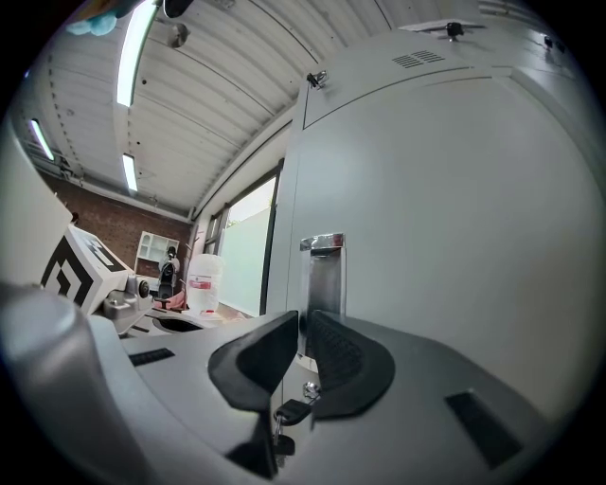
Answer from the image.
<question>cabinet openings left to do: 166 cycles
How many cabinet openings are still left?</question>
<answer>166 cycles</answer>
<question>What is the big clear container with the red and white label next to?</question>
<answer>It's next to the window with the pale, frosted-looking pane.</answer>
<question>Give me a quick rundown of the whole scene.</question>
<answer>A gripper with two black fingers is up against a grey metal cabinet with a shiny handle and keys hanging below it. To the left are a white block with a black marker pattern, a large clear container and a window, with a brick wall further back. Strip lights hang from a white ribbed ceiling.</answer>
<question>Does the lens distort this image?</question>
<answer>Yes, strong fisheye curve with dark corners.</answer>
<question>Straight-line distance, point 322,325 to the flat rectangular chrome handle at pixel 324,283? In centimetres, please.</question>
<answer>3.2</answer>
